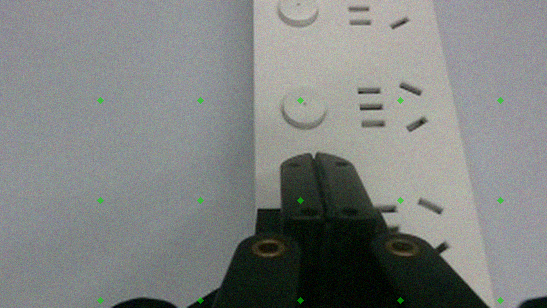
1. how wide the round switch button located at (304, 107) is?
0.015 metres
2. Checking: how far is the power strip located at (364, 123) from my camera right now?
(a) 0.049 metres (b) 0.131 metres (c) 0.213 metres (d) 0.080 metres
b
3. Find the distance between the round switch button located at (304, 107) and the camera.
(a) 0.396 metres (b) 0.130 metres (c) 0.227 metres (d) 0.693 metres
b
